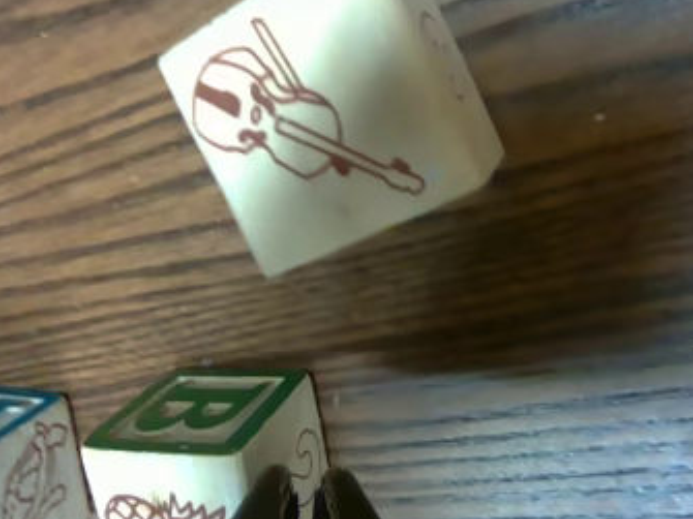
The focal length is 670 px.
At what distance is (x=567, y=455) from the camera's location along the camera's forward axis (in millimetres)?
109

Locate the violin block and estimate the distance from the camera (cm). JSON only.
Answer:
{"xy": [329, 106], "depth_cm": 7.4}

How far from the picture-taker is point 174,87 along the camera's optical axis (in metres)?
0.08

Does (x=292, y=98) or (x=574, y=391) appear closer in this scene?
(x=292, y=98)

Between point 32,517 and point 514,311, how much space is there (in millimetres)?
100

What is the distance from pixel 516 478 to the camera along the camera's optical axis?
0.11m

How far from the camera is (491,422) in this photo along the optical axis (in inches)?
4.40

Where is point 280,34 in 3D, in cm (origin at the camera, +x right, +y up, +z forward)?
(-0.7, 2.5, 7.4)

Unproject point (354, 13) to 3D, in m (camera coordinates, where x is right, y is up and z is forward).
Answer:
(0.001, 0.026, 0.071)

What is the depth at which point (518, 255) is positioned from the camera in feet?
0.34

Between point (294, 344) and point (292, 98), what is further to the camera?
point (294, 344)

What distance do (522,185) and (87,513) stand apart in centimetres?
11.7

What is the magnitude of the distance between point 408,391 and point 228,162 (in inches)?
2.14

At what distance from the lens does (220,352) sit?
0.408ft

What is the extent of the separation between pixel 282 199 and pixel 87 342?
7.4 centimetres

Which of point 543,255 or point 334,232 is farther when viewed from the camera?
point 543,255

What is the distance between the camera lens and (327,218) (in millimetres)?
78

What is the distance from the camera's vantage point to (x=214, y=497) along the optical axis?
96 millimetres
